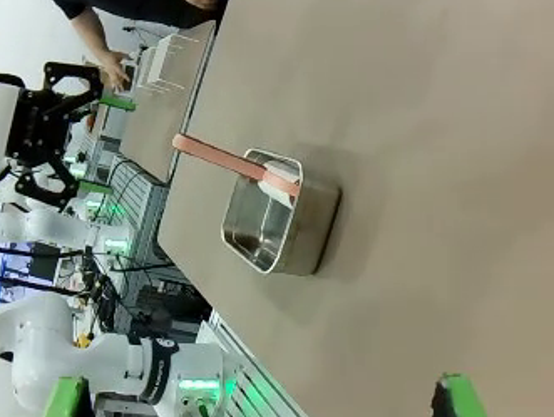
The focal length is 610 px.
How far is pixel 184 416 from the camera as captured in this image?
108.9cm

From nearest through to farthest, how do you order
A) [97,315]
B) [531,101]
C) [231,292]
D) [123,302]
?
1. [531,101]
2. [231,292]
3. [123,302]
4. [97,315]

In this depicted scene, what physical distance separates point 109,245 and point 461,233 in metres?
1.871

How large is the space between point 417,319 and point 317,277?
177 mm

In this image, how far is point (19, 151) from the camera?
0.575 metres

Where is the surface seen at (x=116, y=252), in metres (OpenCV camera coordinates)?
(-0.593, 0.158, 2.186)

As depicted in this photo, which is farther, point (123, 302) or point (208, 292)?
point (123, 302)

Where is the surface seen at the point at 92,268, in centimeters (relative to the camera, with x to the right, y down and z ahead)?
(-77.2, 24.9, 246.1)

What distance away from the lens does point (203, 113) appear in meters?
1.186

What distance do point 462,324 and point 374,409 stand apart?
125 millimetres

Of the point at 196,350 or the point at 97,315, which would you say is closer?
the point at 196,350

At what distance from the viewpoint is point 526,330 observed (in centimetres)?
39.2

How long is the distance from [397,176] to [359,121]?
4.49 inches

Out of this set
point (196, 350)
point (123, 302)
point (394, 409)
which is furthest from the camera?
point (123, 302)

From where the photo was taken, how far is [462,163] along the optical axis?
493mm

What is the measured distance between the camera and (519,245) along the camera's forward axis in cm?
41.8

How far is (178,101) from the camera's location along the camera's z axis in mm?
2165

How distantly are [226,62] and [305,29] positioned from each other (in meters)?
0.324

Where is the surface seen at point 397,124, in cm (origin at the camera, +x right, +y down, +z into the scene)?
(11.9, -8.3, 59.1)

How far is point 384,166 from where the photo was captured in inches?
23.47

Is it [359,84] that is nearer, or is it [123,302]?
[359,84]

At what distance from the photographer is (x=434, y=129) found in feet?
1.764

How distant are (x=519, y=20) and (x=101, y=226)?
1966 millimetres
